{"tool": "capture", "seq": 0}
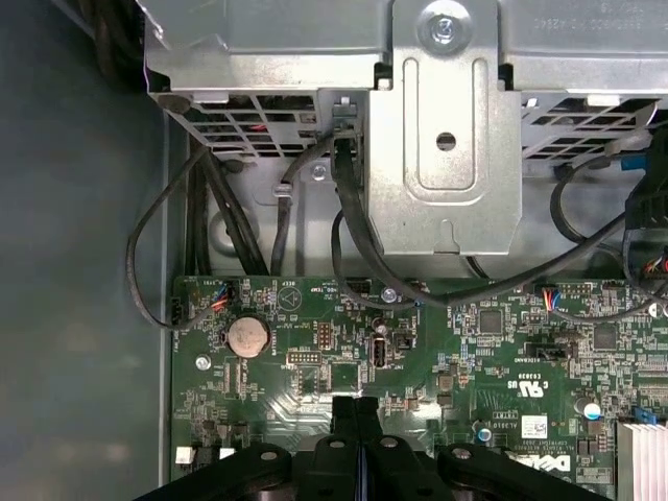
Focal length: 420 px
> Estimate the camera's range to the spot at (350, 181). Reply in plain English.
That's 14.3 centimeters.
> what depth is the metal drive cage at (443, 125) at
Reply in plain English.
Maybe 13.0 centimeters.
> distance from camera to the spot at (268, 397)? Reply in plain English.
21.0 centimeters.
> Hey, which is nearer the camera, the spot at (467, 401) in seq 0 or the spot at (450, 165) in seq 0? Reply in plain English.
Pretty sure it's the spot at (450, 165) in seq 0.
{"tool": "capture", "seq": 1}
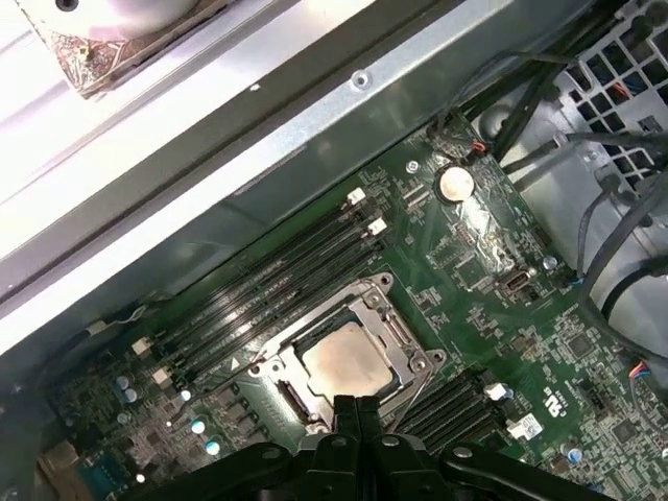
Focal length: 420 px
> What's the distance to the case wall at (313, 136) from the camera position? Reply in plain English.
The depth is 10.0 centimeters.
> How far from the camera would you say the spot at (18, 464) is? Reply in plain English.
It's about 18.5 centimeters away.
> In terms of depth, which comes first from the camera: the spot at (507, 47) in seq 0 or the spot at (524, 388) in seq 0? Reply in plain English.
It's the spot at (507, 47) in seq 0.
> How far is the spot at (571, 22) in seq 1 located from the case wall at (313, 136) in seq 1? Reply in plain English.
That's roughly 22.8 centimeters.
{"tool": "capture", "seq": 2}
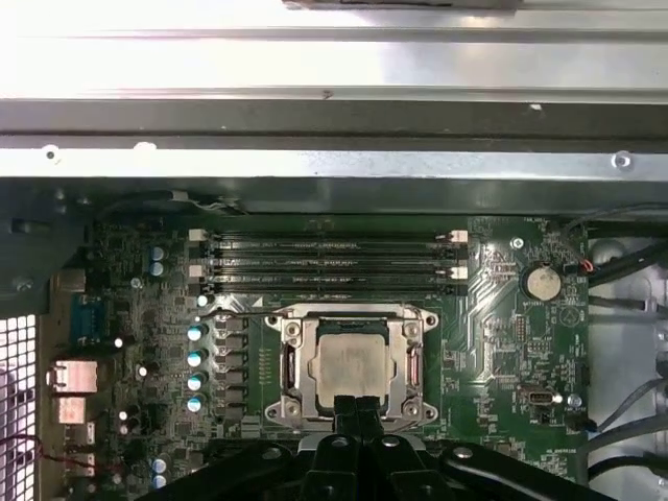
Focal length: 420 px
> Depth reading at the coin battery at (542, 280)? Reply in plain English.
Maybe 24.2 centimeters.
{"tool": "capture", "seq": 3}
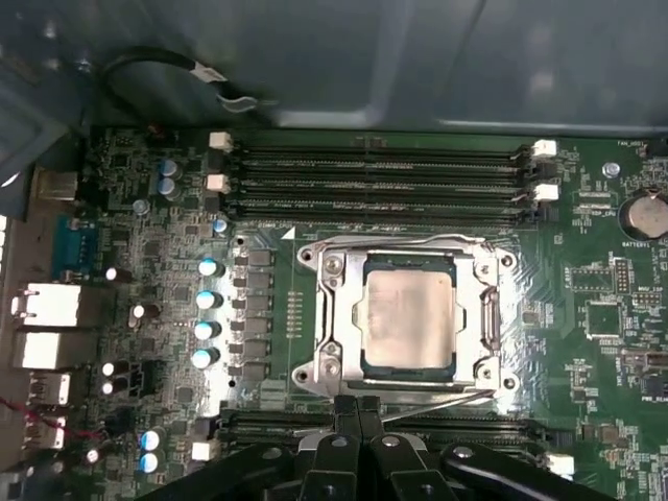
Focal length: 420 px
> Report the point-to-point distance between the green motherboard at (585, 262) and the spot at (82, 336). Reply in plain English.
23.1 centimeters
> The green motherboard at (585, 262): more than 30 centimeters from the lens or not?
No
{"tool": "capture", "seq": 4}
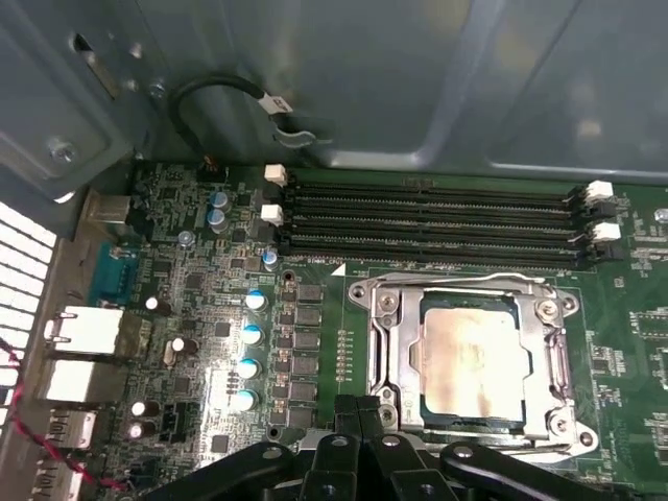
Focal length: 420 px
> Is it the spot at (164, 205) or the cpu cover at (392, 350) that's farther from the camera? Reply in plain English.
The spot at (164, 205) is the more distant one.
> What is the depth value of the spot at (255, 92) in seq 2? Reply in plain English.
Roughly 27.8 centimeters.
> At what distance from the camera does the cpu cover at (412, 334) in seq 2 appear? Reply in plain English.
24.1 centimeters or so.
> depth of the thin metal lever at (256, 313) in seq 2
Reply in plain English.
It's roughly 24.5 centimeters from the lens.
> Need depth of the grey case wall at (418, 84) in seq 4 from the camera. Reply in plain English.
About 15.5 centimeters.
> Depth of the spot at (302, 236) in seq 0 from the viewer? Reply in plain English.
It's about 22.7 centimeters away.
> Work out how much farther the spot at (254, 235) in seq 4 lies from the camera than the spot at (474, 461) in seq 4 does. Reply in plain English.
Roughly 9.2 centimeters.
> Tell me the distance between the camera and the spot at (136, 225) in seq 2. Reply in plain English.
About 24.7 centimeters.
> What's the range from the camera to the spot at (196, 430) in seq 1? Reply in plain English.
Its depth is about 23.8 centimeters.
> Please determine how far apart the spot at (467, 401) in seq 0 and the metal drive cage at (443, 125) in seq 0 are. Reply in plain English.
I get 14.3 centimeters.
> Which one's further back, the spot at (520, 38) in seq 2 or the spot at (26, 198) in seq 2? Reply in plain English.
The spot at (520, 38) in seq 2 is further away.
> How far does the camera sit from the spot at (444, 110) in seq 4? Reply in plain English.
Depth: 16.7 centimeters.
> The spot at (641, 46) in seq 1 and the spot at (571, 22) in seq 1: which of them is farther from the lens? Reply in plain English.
My answer is the spot at (571, 22) in seq 1.
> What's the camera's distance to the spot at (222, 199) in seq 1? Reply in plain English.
About 10.0 centimeters from the camera.
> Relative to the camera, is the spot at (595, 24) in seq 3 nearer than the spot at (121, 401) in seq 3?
Yes
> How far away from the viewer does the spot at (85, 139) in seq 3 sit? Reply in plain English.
It's roughly 20.4 centimeters from the lens.
